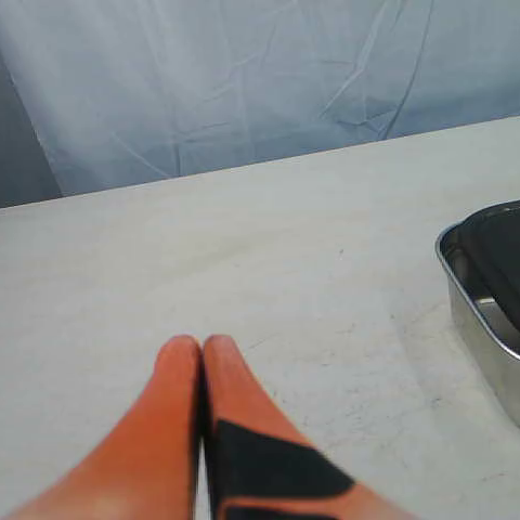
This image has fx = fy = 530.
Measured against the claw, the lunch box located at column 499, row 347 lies right.
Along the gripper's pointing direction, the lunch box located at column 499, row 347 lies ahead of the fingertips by fourteen centimetres.
